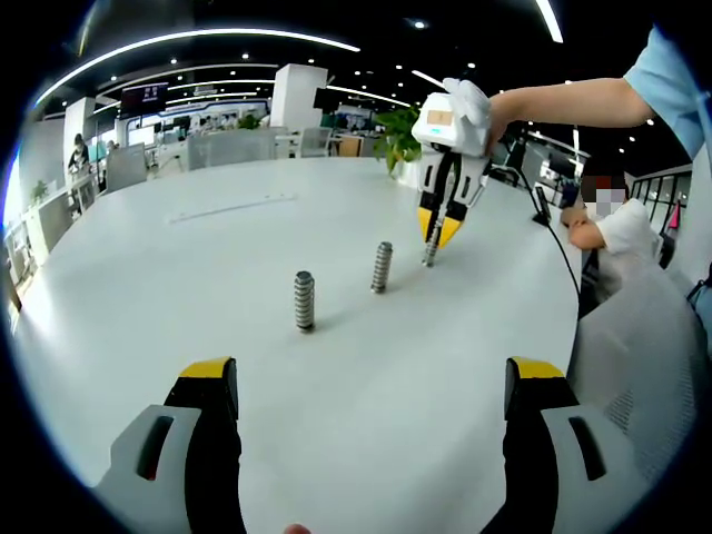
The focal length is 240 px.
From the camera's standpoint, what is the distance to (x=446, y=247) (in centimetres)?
38.0

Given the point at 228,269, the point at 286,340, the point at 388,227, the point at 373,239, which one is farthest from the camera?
the point at 388,227

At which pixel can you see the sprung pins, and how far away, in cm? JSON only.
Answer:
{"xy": [304, 300], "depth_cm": 17.9}

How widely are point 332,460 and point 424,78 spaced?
6333 millimetres

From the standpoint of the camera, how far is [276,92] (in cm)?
411.7

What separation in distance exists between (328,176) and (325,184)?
106 millimetres

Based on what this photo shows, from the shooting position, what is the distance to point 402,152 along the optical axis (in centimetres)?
67.9

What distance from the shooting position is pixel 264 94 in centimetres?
466.3

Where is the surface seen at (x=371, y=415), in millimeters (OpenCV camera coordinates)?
(4, 108, 138)

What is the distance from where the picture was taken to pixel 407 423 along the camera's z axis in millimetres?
134

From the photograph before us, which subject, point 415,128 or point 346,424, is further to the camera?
point 415,128

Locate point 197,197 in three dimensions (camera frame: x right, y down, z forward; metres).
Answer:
(-0.425, -0.158, 0.469)

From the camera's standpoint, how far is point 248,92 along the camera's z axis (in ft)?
14.604

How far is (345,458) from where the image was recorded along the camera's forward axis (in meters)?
0.108

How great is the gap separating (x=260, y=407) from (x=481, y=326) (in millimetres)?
223

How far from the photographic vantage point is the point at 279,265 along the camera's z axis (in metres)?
0.279

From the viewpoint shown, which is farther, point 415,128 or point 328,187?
point 328,187

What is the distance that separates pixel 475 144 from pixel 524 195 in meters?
1.471
